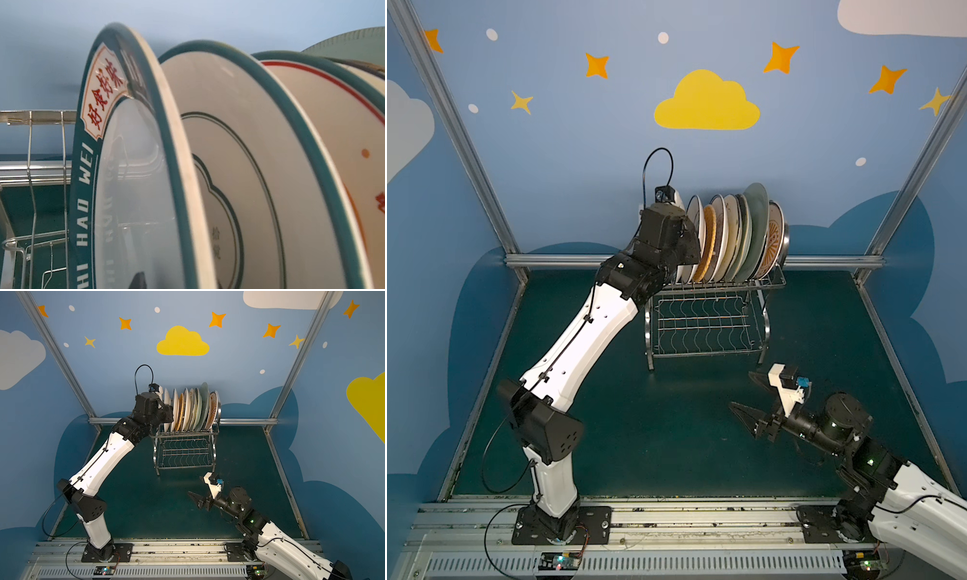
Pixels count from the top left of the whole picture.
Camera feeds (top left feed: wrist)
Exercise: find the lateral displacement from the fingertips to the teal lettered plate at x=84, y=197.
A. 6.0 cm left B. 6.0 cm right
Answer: A
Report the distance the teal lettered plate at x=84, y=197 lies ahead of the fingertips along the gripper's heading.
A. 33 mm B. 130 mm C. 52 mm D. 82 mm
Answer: D
